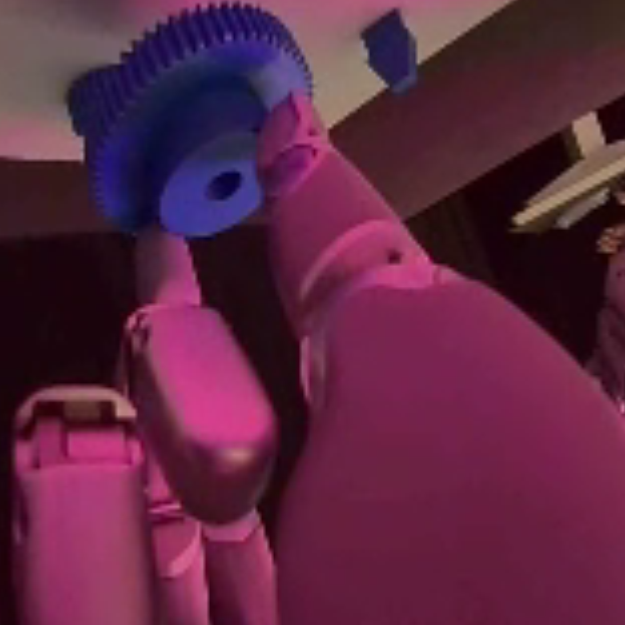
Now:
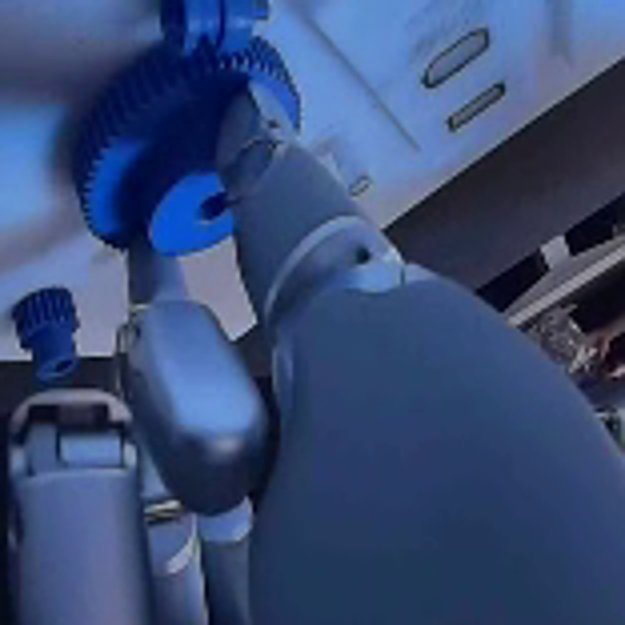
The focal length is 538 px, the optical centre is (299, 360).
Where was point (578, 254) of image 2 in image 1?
[614, 142]
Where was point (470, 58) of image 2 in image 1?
out of view
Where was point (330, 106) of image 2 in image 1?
out of view
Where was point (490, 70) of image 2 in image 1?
out of view
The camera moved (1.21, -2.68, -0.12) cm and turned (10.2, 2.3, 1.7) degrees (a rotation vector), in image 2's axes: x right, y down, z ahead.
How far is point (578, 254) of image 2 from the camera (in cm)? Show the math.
Match in image 1: (614, 142)
Lens distortion: too large to triangulate
Estimated depth ≈ 149.4 cm
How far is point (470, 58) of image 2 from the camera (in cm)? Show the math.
Match in image 1: out of view, so can't triangulate
Estimated depth ≈ 15.1 cm
